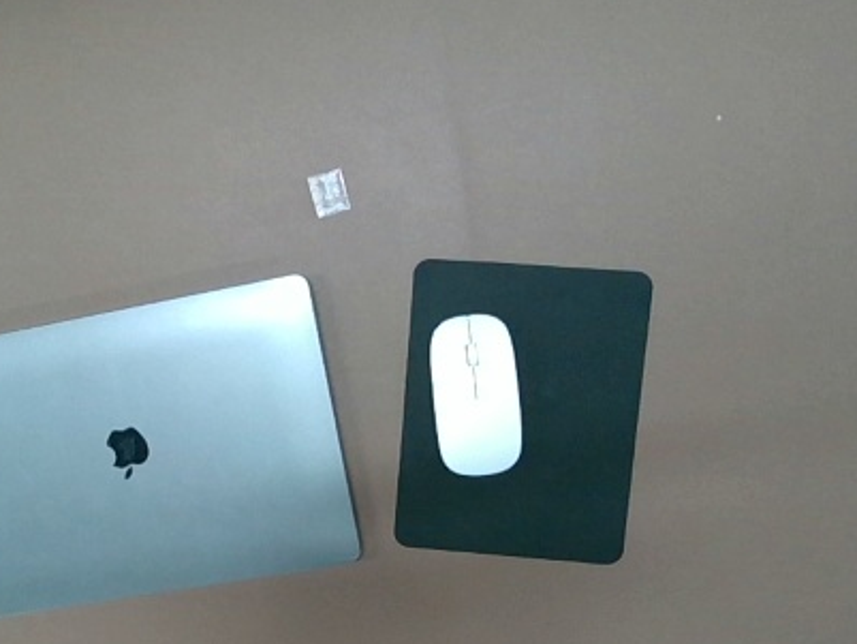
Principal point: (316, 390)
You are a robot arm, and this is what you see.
**Question:** Where would the mouse be in the camera's coordinate system (x right, y down, z forward)? Give x, y, z in cm.
**Answer:** (11.0, 0.3, 57.3)

**Question:** What is the 3D position of the small tag relative to the camera, given as x, y, z in cm with axes x right, y down, z forward?
**Answer:** (0.6, -13.7, 57.8)

